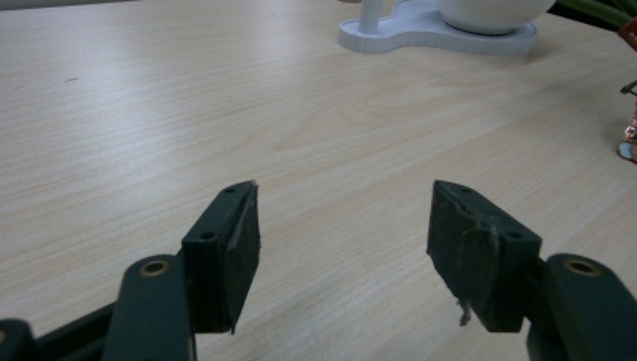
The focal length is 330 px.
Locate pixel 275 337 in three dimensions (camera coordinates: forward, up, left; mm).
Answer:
(115, -55, 15)

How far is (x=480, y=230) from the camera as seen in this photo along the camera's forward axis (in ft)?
0.244

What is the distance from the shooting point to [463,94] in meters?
0.277

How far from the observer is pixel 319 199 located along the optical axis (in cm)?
16.8

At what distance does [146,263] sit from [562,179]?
0.228 metres

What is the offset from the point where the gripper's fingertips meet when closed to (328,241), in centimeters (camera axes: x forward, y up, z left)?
(3.5, -2.0, 0.5)

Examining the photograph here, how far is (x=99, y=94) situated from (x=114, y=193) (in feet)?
0.356

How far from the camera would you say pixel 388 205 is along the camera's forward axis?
0.169 m

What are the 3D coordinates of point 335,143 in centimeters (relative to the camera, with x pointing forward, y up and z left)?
(20.6, 2.3, -1.1)

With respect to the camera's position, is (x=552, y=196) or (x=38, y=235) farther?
(x=552, y=196)

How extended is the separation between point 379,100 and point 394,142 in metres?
0.056

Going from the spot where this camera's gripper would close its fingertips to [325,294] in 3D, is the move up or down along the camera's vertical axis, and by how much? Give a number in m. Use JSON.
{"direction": "down", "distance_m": 0.037}

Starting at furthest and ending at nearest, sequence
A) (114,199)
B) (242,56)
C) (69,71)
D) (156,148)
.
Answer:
1. (242,56)
2. (69,71)
3. (156,148)
4. (114,199)

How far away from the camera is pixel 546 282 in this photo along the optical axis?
0.204ft

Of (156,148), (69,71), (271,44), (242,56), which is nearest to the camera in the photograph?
(156,148)

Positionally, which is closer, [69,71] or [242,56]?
[69,71]

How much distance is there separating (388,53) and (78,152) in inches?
10.95

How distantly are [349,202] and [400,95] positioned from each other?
134 millimetres

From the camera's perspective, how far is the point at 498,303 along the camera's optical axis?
7.0 cm

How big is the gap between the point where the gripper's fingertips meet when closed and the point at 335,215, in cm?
4.8

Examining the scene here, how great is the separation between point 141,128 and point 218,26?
0.649ft

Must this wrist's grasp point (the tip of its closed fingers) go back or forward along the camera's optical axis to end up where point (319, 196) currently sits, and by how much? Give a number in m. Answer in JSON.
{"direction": "forward", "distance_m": 0.056}

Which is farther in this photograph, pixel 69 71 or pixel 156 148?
pixel 69 71

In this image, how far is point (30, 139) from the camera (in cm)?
18.2

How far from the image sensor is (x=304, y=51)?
12.36 inches

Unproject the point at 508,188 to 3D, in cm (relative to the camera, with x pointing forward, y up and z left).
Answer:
(18.8, -0.5, -11.0)

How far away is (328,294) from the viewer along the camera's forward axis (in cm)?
12.9
